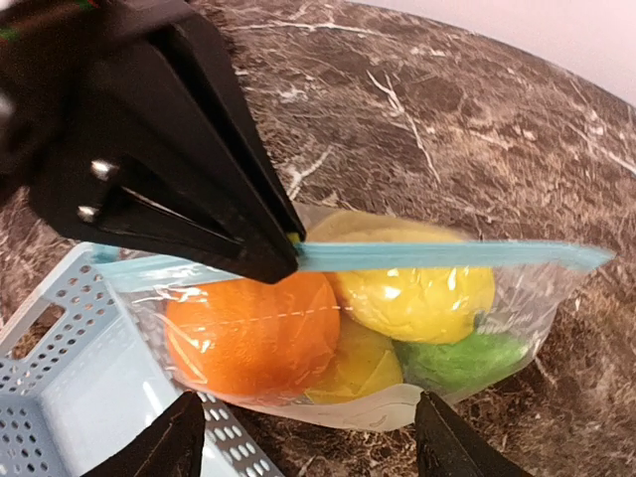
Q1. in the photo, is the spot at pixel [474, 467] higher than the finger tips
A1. No.

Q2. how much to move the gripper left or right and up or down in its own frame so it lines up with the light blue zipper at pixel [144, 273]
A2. Go 6.4 cm left and 2.3 cm up.

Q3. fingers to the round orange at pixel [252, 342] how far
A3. My estimate: 3.3 cm.

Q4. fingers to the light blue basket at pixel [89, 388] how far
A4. My estimate: 26.3 cm.

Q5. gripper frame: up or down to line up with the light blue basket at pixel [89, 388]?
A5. Shift down.

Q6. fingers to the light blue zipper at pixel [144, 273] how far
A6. My estimate: 7.9 cm.

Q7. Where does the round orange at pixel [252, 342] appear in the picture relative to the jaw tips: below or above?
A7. In the picture, the round orange at pixel [252, 342] is above the jaw tips.

